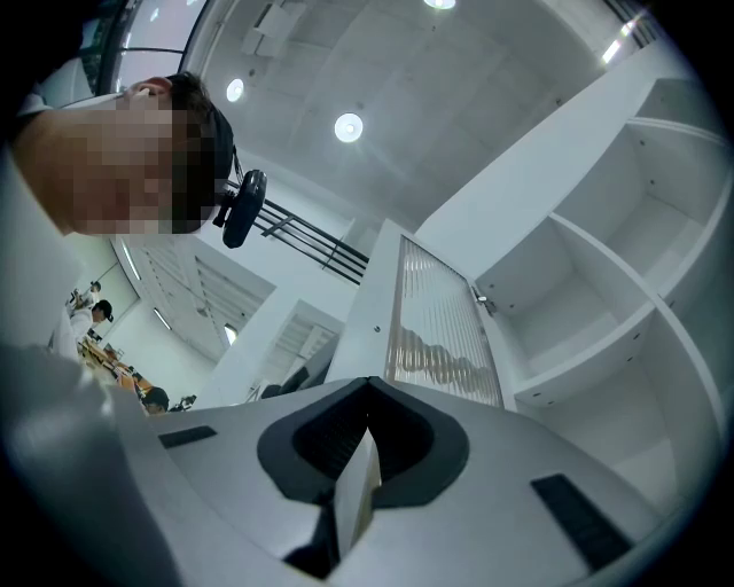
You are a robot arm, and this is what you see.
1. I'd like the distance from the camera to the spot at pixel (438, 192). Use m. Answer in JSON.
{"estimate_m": 3.7}
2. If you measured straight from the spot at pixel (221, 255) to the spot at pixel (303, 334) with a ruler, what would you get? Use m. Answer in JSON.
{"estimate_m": 1.3}
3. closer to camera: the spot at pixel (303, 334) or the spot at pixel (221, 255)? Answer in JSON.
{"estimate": "spot at pixel (221, 255)"}
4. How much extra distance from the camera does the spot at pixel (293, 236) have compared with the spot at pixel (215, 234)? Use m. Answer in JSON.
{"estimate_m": 0.8}
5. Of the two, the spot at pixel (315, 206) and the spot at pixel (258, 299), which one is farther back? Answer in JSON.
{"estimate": "spot at pixel (315, 206)"}
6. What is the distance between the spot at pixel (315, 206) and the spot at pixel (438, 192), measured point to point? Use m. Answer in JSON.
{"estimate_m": 2.9}
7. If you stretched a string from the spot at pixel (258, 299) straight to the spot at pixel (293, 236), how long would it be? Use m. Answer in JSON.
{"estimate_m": 0.9}
